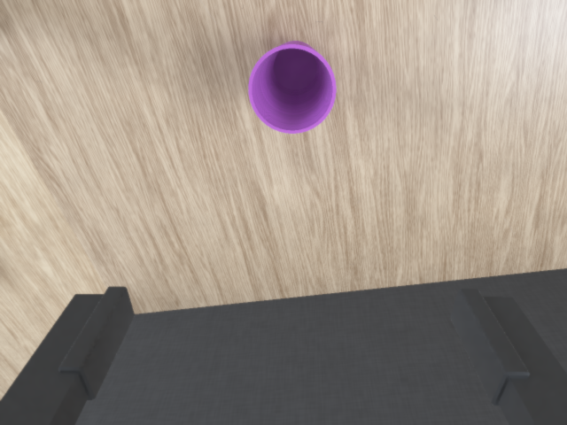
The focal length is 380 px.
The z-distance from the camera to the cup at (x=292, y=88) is 420 mm.
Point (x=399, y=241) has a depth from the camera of 527 mm.
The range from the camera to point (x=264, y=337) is 537 mm.
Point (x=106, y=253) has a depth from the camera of 567 mm.
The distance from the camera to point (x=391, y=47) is 396 mm.
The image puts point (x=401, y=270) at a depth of 554 mm.
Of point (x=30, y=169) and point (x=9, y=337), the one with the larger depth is point (x=9, y=337).
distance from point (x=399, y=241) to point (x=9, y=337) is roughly 2136 mm
